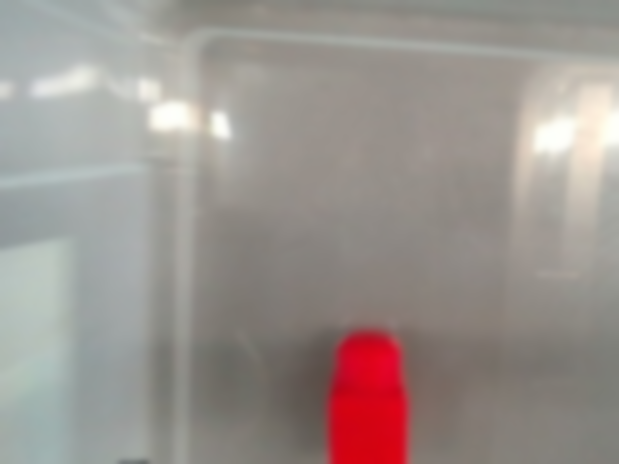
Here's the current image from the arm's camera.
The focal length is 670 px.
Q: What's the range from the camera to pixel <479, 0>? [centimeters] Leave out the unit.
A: 25.4
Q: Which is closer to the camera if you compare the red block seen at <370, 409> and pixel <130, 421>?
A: red block seen at <370, 409>
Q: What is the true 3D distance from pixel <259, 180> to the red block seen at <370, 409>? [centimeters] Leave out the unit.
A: 10.6
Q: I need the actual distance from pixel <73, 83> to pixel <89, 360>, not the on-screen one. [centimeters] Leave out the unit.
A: 12.1
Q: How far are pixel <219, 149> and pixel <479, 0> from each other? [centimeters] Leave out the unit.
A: 12.2
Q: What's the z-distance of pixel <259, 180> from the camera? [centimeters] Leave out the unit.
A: 29.2
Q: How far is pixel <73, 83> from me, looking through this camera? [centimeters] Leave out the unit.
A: 29.6
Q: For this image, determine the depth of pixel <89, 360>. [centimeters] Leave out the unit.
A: 31.1
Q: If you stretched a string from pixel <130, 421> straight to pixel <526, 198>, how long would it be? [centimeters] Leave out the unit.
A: 20.3
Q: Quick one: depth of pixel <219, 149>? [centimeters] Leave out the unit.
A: 29.2
